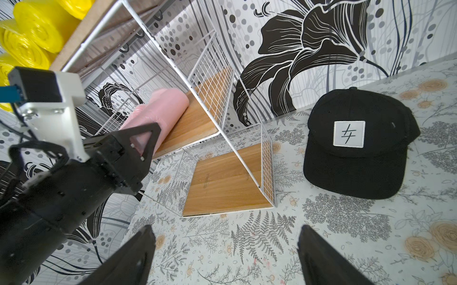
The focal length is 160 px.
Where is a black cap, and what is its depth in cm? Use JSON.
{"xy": [362, 126], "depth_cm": 30.6}
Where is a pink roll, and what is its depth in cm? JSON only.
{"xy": [164, 110], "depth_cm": 29.8}
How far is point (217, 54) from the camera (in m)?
0.471
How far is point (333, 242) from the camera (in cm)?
28.4
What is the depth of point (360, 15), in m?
0.369
